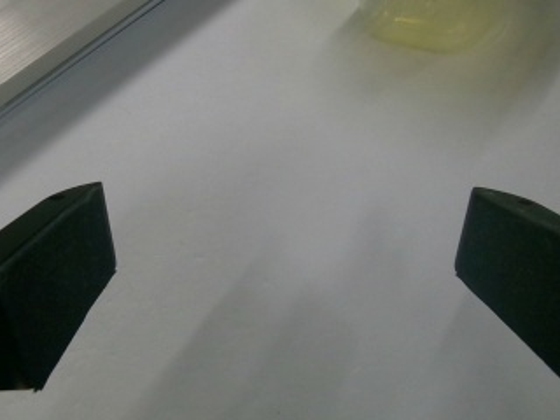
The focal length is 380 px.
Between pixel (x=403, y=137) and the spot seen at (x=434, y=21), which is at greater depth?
spot seen at (x=434, y=21)
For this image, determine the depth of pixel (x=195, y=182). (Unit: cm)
16.6
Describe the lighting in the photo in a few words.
Dim, with soft shadows
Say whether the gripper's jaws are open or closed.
The gripper's jaws are open, with a wide gap between them.
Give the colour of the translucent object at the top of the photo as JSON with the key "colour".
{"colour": "yellow"}
